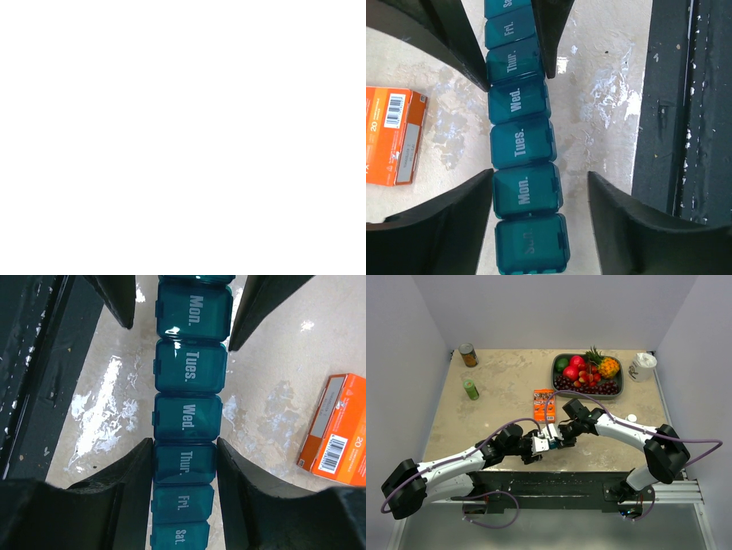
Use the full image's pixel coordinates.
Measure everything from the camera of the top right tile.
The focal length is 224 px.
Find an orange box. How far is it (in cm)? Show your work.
Location: (392, 135)
Endpoints: (392, 186), (397, 88)
Size in the image = √((397 - 392)² + (186 - 88)²) = 98 px
Real size ≈ 9.9 cm
Depth = focal length · real size / size in the image = 224 · 9.9 / 98 = 22.6 cm
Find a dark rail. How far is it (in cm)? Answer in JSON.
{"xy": [687, 137], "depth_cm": 19.6}
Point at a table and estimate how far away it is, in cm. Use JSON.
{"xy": [605, 115], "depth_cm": 21.4}
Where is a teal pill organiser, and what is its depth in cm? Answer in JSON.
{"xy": [521, 143], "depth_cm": 13.6}
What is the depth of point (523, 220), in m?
0.122
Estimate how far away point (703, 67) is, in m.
0.200
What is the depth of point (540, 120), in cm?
13.9
